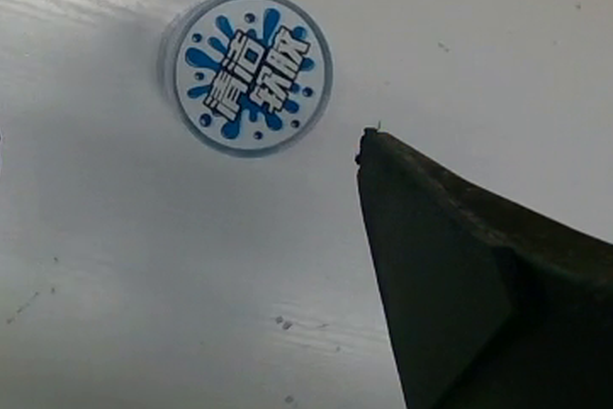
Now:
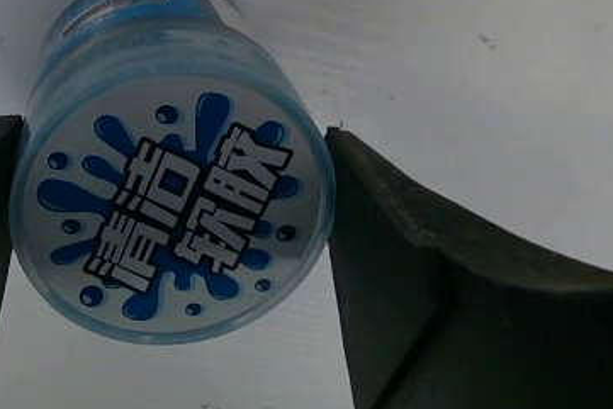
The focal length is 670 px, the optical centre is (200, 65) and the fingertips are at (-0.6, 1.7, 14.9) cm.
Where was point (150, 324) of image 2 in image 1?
[234, 142]
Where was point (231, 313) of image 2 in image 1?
[278, 140]
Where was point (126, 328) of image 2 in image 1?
[221, 143]
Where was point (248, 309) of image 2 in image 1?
[287, 139]
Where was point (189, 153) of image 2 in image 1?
[259, 40]
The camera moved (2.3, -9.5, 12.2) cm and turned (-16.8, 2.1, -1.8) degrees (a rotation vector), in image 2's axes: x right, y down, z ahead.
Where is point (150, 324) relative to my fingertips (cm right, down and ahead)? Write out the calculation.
Same point in image 1: (234, 142)
Lens distortion: small
With the camera's turn undone = (234, 142) rotated by (16.8, -2.1, 1.8) degrees = (210, -55)
Disparity in y = -55 − 324 = -379 px
Pixels from centre = -55 − 65 = -120 px
Depth = (focal length × move down − pixels from centre × move ahead) ÷ disparity = (670 × (-9.5) − (-120) × 12.2) ÷ (-379) = (-6365 − (-1464)) ÷ (-379) = -4901 ÷ (-379) = 12.9 cm
Right of the camera = (x − centre x) × depth ÷ focal length = (150 − 200) × 12.9 ÷ 670 = -1.0 cm
Down from the camera = (y − centre y) × depth ÷ focal length = (324 − 65) × 12.9 ÷ 670 = 5.0 cm
Offset = (right, down, depth) − fingertips = (-1.0, 5.0, 12.9) − (-0.6, 1.7, 14.9) = (-0.4, 3.3, -2.0) cm
Is that point where the fingertips would close? maybe
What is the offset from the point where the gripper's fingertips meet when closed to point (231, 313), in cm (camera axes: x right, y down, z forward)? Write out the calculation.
Same point in image 1: (278, 140)
Lens distortion: small
With the camera's turn undone = (278, 140) rotated by (16.8, -2.1, 1.8) degrees = (254, -56)
Disparity in y = -56 − 313 = -369 px
Pixels from centre = -56 − 65 = -121 px
Depth = (focal length × move down − pixels from centre × move ahead) ÷ disparity = (670 × (-9.5) − (-121) × 12.2) ÷ (-369) = (-6365 − (-1476.2)) ÷ (-369) = -4888.8 ÷ (-369) = 13.2 cm
Right of the camera = (x − centre x) × depth ÷ focal length = (231 − 200) × 13.2 ÷ 670 = 0.6 cm
Down from the camera = (y − centre y) × depth ÷ focal length = (313 − 65) × 13.2 ÷ 670 = 4.9 cm
Offset = (right, down, depth) − fingertips = (0.6, 4.9, 13.2) − (-0.6, 1.7, 14.9) = (1.2, 3.2, -1.7) cm
Is that point where the fingertips would close? maybe
